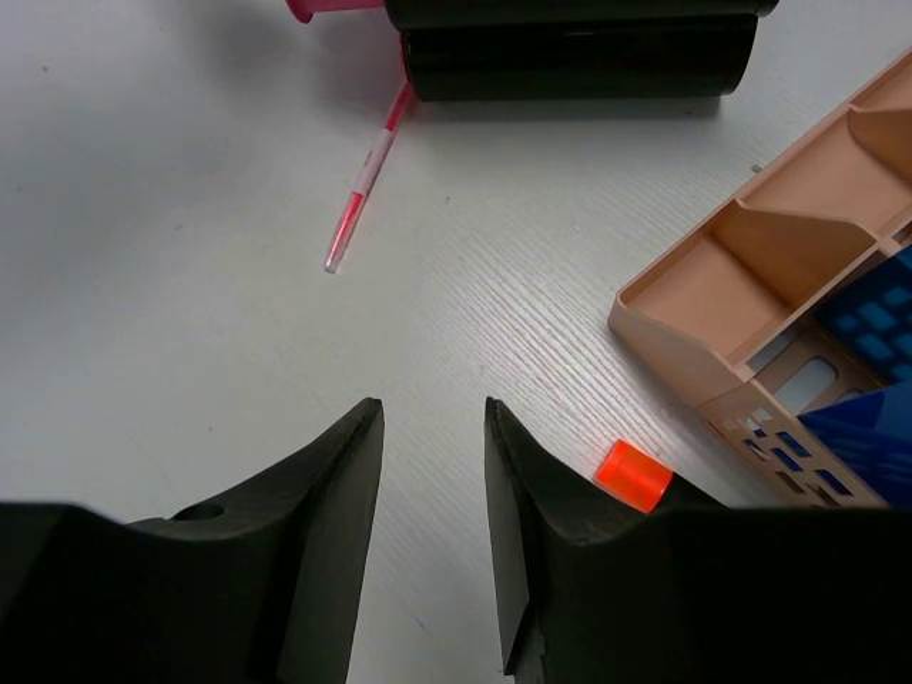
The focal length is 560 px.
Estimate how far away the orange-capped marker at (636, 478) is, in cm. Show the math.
Actual size ≈ 3.3 cm
Edges: (606, 459), (662, 495)
Size in the image = √((662 - 606)² + (495 - 459)²) = 67 px
Distance from the camera = focal length · actual size / size in the image = 560 · 3.3 / 67 = 27.6 cm
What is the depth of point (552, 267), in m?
0.336
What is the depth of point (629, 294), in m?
0.296
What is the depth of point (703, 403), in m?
0.281
